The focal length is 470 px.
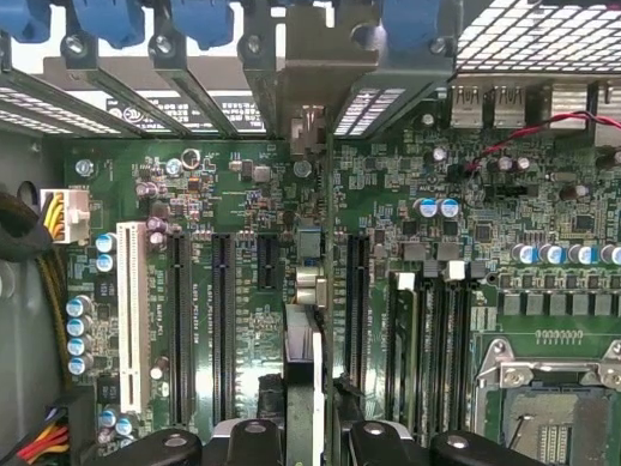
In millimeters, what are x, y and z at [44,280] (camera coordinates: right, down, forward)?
(-119, 22, 204)

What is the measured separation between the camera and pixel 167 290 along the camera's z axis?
0.21 metres

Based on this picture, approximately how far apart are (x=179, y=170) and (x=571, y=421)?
21.8cm

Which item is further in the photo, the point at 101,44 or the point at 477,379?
the point at 477,379

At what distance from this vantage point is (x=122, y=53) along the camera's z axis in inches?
4.17

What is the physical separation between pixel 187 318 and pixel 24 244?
3.11 inches

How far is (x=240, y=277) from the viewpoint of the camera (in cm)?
21.8

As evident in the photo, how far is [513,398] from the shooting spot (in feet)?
0.73

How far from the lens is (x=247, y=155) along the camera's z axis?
215 millimetres

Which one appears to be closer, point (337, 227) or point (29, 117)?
point (29, 117)

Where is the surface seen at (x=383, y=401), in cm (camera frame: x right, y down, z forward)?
(3.4, 7.9, 22.1)

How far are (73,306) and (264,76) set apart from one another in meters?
0.15

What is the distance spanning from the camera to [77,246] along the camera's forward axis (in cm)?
21.2

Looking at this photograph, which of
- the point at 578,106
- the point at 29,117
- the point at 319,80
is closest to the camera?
the point at 319,80

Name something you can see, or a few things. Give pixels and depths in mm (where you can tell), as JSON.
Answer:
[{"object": "green motherboard", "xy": [465, 250], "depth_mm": 220}, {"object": "bare processor socket", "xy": [555, 412], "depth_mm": 225}, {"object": "gpu", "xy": [303, 429]}]

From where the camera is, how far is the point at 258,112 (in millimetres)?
160

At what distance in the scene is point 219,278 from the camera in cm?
21.6

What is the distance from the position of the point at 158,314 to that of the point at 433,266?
0.13 meters
